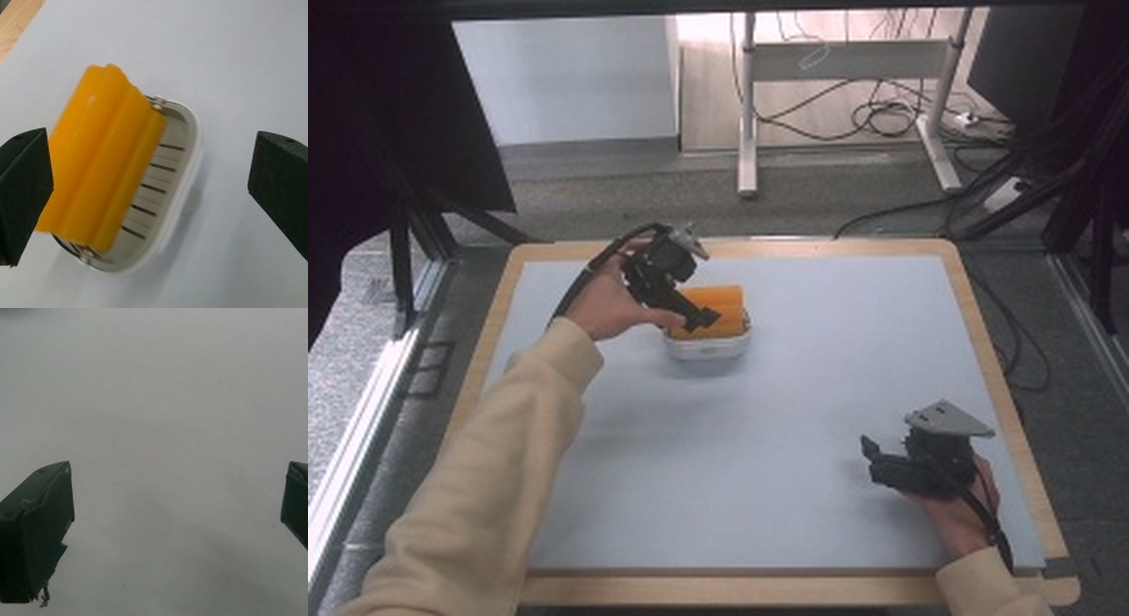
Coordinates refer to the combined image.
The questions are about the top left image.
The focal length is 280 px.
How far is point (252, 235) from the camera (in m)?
0.22
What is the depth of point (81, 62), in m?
0.28
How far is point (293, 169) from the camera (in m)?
0.09
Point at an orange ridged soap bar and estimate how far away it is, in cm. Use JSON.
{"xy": [108, 159], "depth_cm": 18.3}
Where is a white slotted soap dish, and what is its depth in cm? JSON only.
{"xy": [175, 193], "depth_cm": 18.7}
